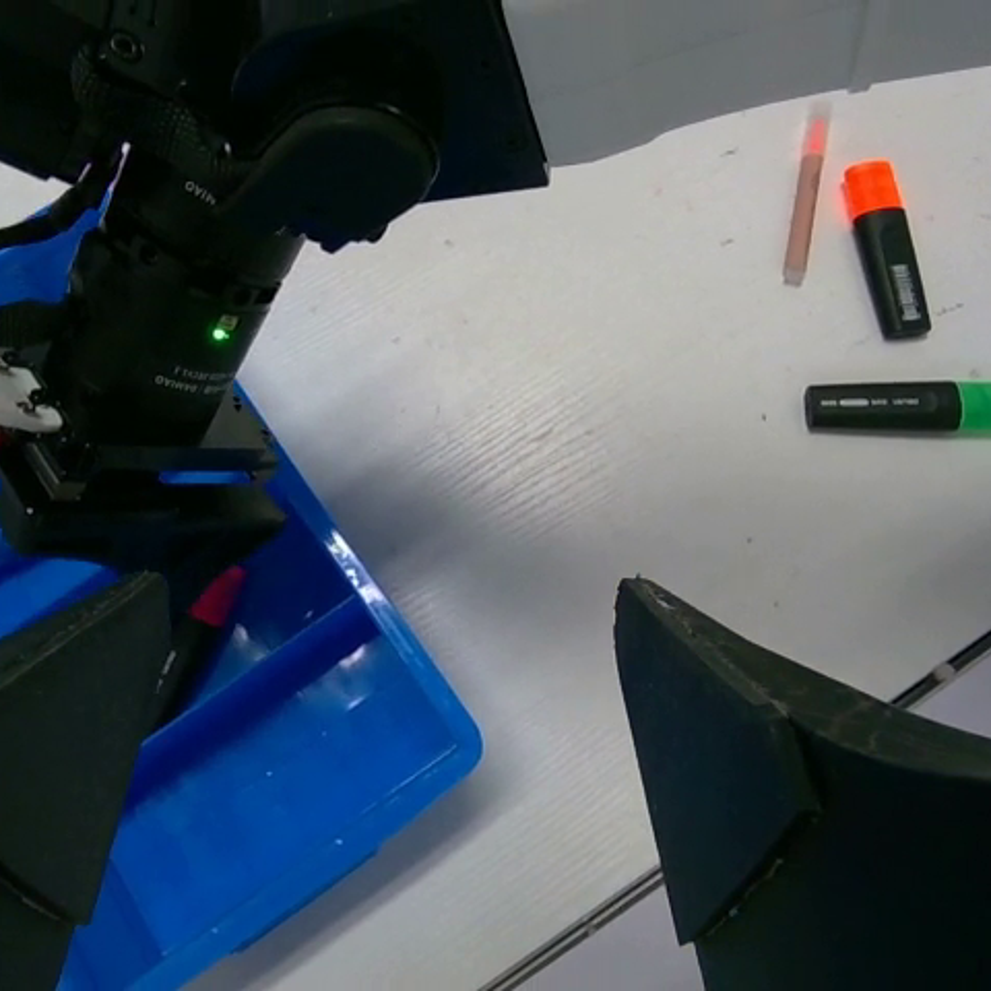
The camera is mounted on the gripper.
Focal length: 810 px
Q1. will need to grip the orange-capped highlighter, how wide is it
A. 2.8cm
B. 1.5cm
A1. A.

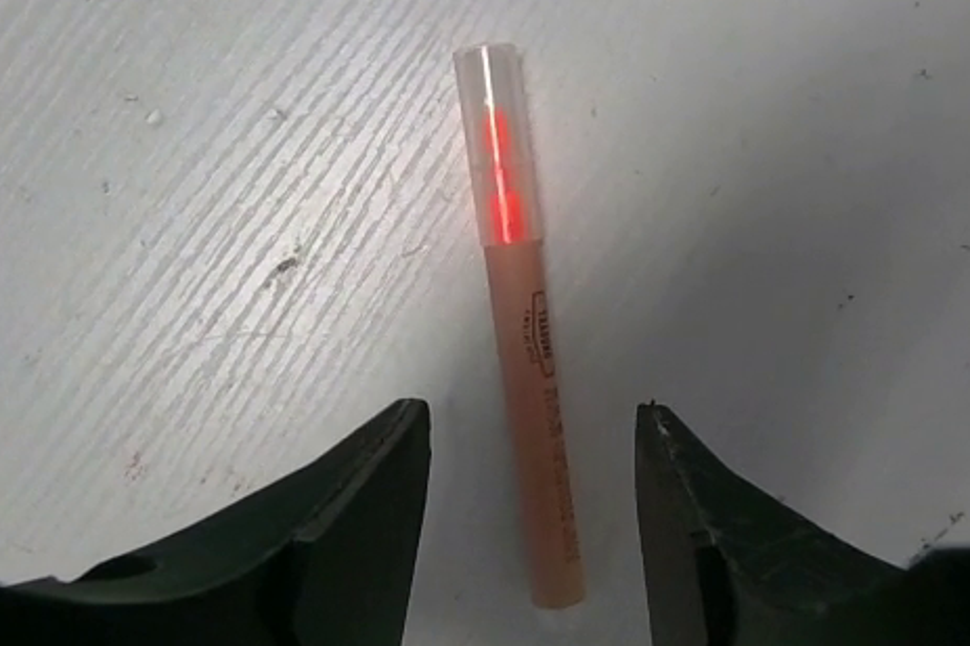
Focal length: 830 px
Q2. will need to grip the thin orange pen, how wide is it
A. 2.4cm
B. 1.1cm
A2. B.

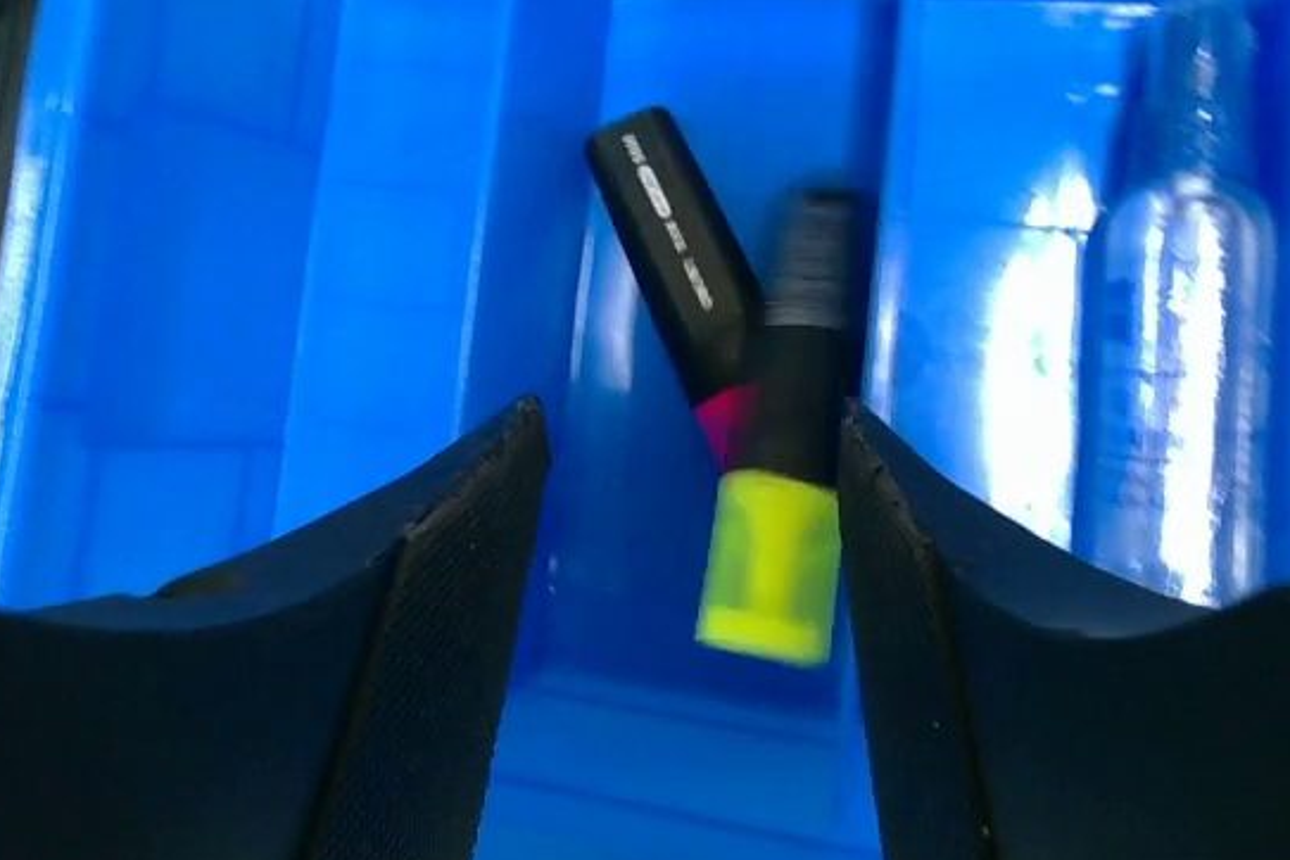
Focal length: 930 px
Q3. will need to grip the pink highlighter located at 692,272, how wide is it
A. 1.4cm
B. 2.6cm
C. 9.9cm
D. 5.1cm
A3. B.

